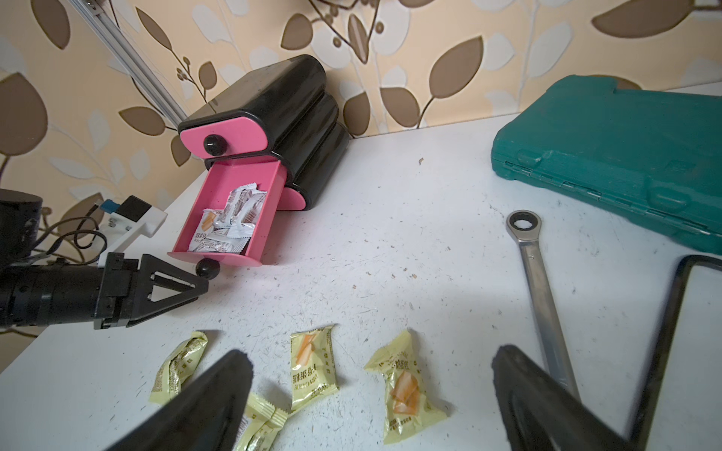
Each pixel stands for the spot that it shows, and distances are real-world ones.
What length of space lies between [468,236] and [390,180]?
18.0 cm

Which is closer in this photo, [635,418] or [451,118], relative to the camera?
[635,418]

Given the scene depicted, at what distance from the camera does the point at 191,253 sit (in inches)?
15.30

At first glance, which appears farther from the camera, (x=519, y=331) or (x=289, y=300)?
(x=289, y=300)

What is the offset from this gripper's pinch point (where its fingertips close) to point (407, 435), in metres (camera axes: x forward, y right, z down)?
(0.107, 0.032, 0.110)

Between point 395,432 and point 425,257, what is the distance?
0.578 feet

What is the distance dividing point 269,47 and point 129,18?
1.109 feet

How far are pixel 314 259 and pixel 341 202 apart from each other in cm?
11.8

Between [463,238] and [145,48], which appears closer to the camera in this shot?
[463,238]

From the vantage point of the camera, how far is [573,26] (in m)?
0.37

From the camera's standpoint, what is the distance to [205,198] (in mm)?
441

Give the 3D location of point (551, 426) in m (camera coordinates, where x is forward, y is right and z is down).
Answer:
(0.066, 0.048, 0.050)

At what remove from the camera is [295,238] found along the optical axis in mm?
432

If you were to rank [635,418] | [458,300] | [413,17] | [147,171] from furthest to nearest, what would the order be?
1. [147,171]
2. [413,17]
3. [458,300]
4. [635,418]

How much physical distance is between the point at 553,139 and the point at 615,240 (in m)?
0.12

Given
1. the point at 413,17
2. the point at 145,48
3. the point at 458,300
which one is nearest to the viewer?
the point at 458,300

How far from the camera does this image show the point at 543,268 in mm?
265

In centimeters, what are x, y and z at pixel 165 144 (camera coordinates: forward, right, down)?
(74.7, -59.7, -21.2)

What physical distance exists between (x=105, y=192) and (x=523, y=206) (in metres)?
0.91

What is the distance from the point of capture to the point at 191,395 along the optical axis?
7.7cm

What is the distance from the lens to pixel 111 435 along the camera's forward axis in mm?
302

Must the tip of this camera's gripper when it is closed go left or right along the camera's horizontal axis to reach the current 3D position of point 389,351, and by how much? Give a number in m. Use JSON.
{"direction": "right", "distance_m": 0.022}

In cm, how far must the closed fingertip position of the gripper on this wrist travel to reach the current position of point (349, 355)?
20.1

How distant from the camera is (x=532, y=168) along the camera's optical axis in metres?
0.31

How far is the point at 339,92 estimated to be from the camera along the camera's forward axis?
1.727 ft

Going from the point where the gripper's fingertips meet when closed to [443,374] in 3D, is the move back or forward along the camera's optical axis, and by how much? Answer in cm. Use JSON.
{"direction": "forward", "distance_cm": 14.1}

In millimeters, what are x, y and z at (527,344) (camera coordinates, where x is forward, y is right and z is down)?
(229, 146, 104)
